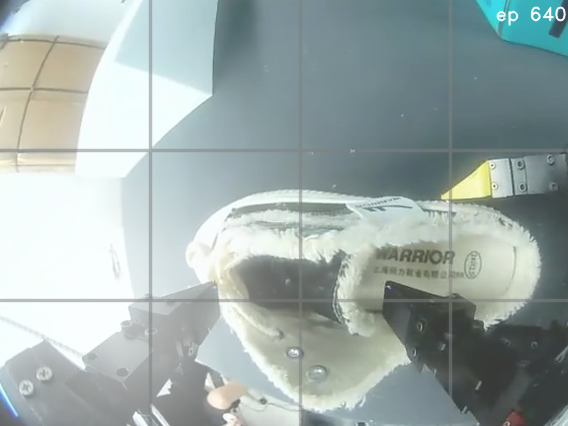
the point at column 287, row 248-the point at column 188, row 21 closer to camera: the point at column 287, row 248
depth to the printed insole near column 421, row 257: 12 centimeters
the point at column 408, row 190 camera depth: 15 centimeters
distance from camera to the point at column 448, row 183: 13 centimeters
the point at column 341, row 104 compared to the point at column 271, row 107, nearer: the point at column 341, row 104
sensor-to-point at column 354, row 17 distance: 15 centimeters
